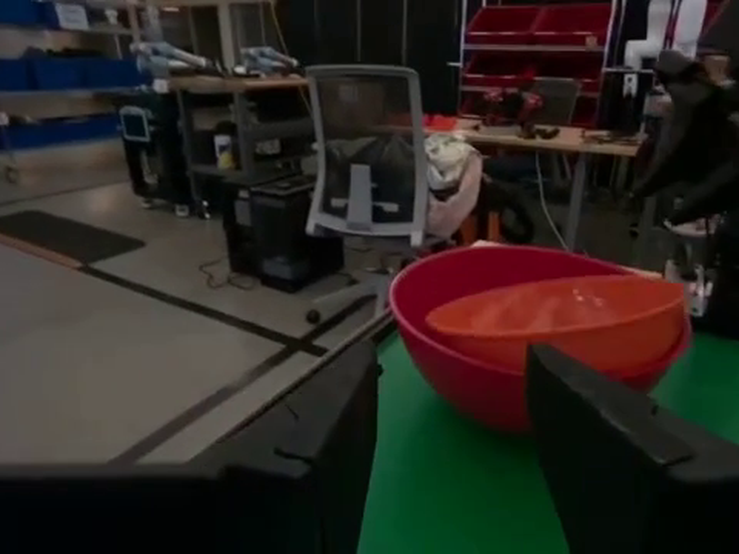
Fingertips to the red bowl at column 482, row 377: how far in centimetres? Round it.
=> Roughly 25 centimetres.
